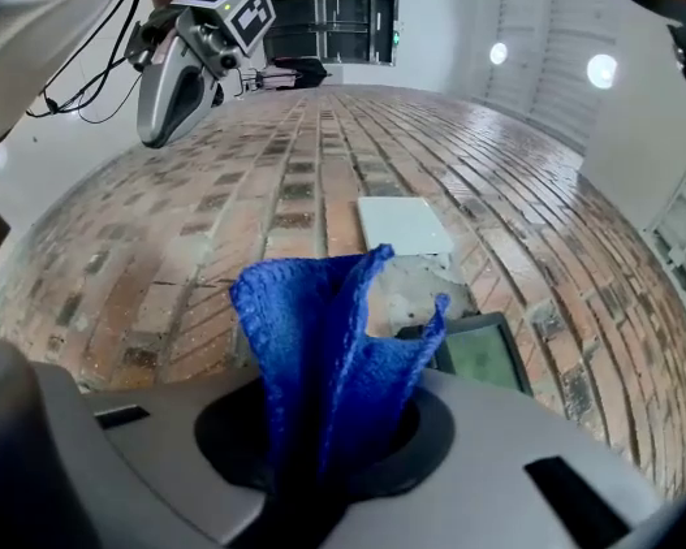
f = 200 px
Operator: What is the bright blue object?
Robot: A piece of cloth
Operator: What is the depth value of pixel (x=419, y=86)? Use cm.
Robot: Roughly 229.1 cm.
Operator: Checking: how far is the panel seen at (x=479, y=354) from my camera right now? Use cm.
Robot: Roughly 11.1 cm.
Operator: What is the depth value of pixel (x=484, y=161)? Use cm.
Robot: Roughly 35.4 cm.
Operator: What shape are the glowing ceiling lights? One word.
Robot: Round
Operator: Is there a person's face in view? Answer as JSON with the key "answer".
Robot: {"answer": "no"}
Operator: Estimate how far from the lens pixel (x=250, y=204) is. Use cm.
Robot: Roughly 22.9 cm.
